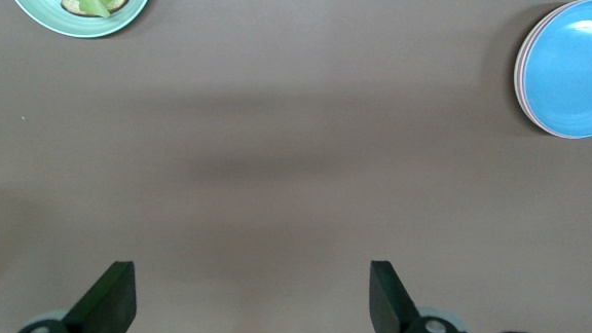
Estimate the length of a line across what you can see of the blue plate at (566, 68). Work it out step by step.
Real span ~ 18.6 cm
Edges: (558, 7), (558, 136)
Span in pixels = 136 - 7 = 129 px
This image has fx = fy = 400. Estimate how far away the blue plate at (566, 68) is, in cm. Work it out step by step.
Distance = focal length * real span / span in pixels = 400 * 18.6 / 129 = 57.7 cm
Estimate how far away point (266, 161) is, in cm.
60.1
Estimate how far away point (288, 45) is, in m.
0.564
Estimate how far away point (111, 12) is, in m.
0.533
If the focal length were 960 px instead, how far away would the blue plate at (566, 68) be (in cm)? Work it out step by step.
Distance = focal length * real span / span in pixels = 960 * 18.6 / 129 = 138.4 cm
